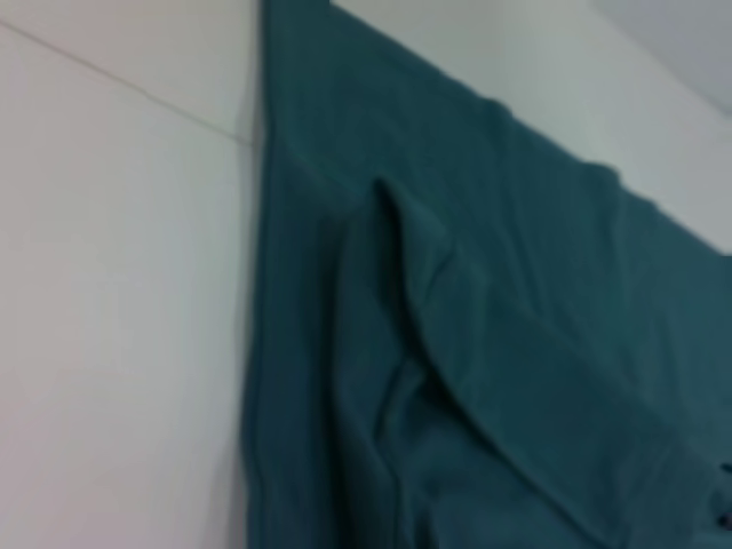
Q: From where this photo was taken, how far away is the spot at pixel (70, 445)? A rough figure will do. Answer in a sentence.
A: In this image, the depth of the spot at pixel (70, 445) is roughly 19 centimeters.
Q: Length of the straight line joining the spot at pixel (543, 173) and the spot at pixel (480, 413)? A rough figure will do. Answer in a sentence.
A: The real-world distance between the spot at pixel (543, 173) and the spot at pixel (480, 413) is approximately 24 centimeters.
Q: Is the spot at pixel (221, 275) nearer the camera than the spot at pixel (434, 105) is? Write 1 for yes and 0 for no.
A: 1
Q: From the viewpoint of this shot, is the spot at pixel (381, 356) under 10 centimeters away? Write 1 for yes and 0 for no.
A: 0
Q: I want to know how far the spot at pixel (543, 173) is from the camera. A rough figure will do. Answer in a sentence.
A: The spot at pixel (543, 173) appears at a camera distance of 48 centimeters.
